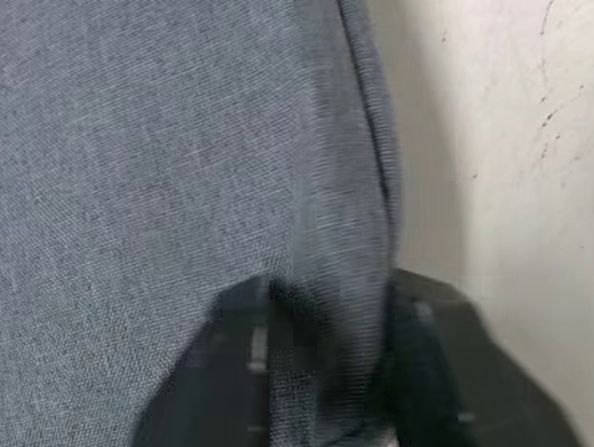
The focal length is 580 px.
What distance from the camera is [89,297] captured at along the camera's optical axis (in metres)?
0.11

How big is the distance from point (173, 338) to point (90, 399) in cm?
2.1

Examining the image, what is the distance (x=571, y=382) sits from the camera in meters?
0.11

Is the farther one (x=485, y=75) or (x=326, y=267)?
(x=485, y=75)

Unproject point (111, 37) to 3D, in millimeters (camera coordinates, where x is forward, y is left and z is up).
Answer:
(106, 34, 34)

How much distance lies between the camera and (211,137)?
0.10 meters

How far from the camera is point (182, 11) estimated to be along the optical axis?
10.1cm

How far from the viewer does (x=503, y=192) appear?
0.12m

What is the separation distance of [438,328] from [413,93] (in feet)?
0.23

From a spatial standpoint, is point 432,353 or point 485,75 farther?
point 485,75

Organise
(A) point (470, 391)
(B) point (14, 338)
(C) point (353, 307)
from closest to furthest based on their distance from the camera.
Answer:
(A) point (470, 391), (C) point (353, 307), (B) point (14, 338)

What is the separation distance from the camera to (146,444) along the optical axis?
0.06 meters

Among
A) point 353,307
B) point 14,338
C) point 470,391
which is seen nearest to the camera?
point 470,391

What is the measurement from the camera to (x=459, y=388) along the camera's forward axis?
66 millimetres

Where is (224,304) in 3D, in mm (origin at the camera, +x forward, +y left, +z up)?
(81, 10, -11)

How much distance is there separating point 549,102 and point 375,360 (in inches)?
2.64

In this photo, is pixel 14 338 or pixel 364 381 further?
pixel 14 338

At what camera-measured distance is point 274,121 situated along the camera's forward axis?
0.312 feet

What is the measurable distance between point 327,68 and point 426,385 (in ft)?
0.16

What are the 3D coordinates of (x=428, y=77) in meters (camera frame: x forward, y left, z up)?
(0.129, -0.028, 0.031)

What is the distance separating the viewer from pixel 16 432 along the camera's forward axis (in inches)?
4.25

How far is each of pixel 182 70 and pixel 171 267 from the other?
0.113 feet

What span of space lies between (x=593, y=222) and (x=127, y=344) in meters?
0.09
